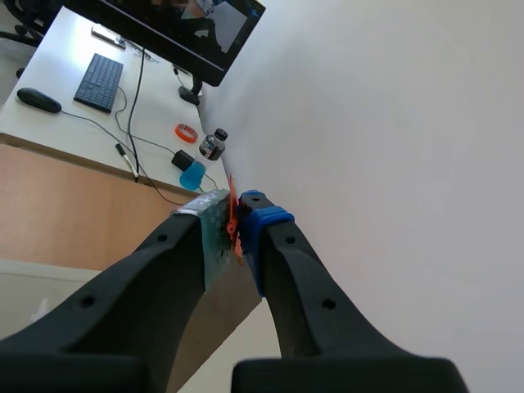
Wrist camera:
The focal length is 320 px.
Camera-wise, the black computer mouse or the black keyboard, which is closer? the black computer mouse
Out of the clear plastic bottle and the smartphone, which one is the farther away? the smartphone
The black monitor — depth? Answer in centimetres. about 120.3cm
